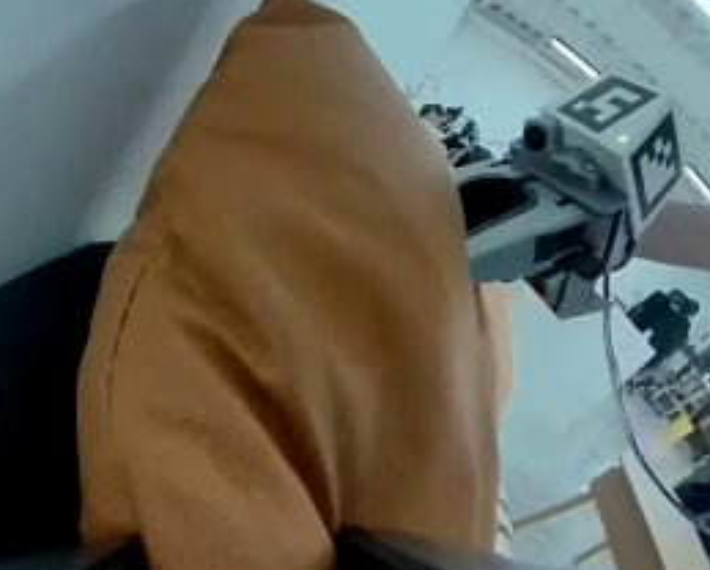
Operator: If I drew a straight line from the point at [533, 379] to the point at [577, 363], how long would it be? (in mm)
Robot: 377
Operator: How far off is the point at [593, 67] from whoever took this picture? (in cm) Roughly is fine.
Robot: 475
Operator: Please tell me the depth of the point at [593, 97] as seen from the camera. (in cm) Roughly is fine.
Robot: 29
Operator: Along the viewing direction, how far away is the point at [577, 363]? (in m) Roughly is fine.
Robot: 3.10
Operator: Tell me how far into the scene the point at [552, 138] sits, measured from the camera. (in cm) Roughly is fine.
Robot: 29
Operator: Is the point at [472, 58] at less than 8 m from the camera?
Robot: Yes.
